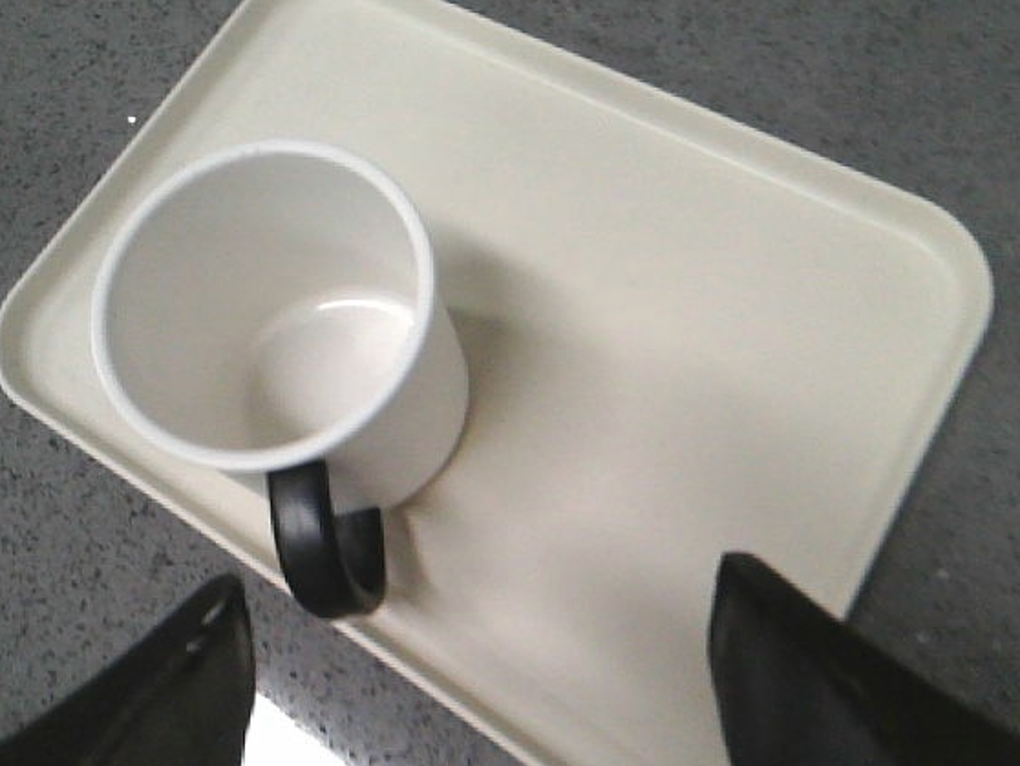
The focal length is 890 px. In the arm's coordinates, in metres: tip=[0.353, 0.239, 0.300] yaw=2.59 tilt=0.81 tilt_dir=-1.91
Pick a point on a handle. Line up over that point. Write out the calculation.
Handle: pixel (329, 553)
Where the gripper would land: (614, 722)
Gap right in the picture ≈ -0.060 m
Gap up in the picture ≈ 0.037 m
Picture right, in the arm's axes = (cos(yaw), sin(yaw)) = (cos(2.59), sin(2.59)) = (-0.852, 0.524)
Picture up, in the arm's axes = (-sin(yaw), cos(yaw)) = (-0.524, -0.852)
Move = gap right · picture right + gap up · picture up = -0.060 · (-0.852, 0.524) + 0.037 · (-0.524, -0.852) = (0.032, -0.063) m
Goal = tip + move = (0.353, 0.239) + (0.032, -0.063) = (0.385, 0.176) m
Distance to move = √(0.032² + (-0.063)²) = 0.071 m
Lined up before moving (within 0.02 m)? 0.071 ≥ 0.02, so no
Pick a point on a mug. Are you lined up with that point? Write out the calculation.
Mug: pixel (273, 333)
Where the gripper would land: (614, 722)
Gap right in the picture ≈ -0.101 m
Gap up in the picture ≈ 0.126 m
Picture right, in the arm's axes = (cos(yaw), sin(yaw)) = (cos(2.59), sin(2.59)) = (-0.852, 0.524)
Picture up, in the arm's axes = (-sin(yaw), cos(yaw)) = (-0.524, -0.852)
Move = gap right · picture right + gap up · picture up = -0.101 · (-0.852, 0.524) + 0.126 · (-0.524, -0.852) = (0.020, -0.160) m
Goal = tip + move = (0.353, 0.239) + (0.020, -0.160) = (0.373, 0.079) m
Distance to move = √(0.020² + (-0.160)²) = 0.161 m
Lined up (within 0.02 m)? 0.161 ≥ 0.02, so no
